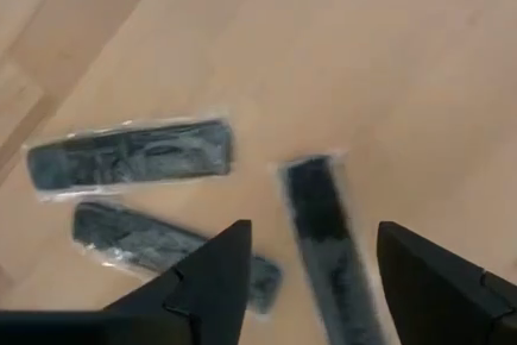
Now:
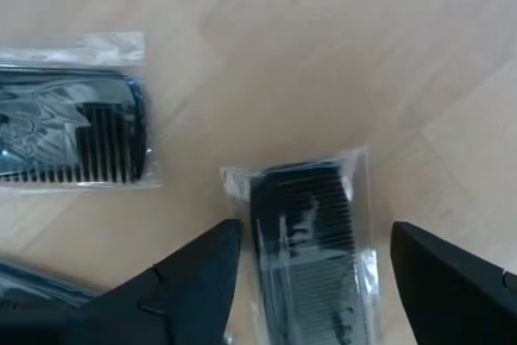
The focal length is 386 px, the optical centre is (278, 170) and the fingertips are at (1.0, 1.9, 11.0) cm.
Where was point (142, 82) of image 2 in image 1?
[229, 126]
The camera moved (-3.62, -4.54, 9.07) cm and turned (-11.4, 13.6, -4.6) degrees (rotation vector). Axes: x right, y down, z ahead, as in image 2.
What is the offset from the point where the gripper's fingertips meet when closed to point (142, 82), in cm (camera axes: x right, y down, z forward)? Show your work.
Same point in image 1: (229, 126)
Lens distortion: small
Without the rotation = (229, 126) rotated by (11.4, -13.6, 4.6) degrees = (134, 31)
Parallax in y = 31 - 82 = -51 px
Pixels from centre = 31 - 170 = -139 px
Depth = (focal length * move down - pixels from centre * move ahead) / parallax = (386 * (-4.54) - (-139) * 9.07) / (-51) = (-1752.44 - (-1260.73)) / (-51) = -491.71 / (-51) = 9.6 cm
Right of the camera = (x - centre x) * depth / focal length = (142 - 278) * 9.6 / 386 = -3.4 cm
Down from the camera = (y - centre y) * depth / focal length = (82 - 170) * 9.6 / 386 = -2.2 cm
From the fingertips = (right, down, depth) - fingertips = (-3.4, -2.2, 9.6) - (1.0, 1.9, 11.0) = (-4.4, -4.1, -1.4) cm
Is that point where the fingertips would close? no
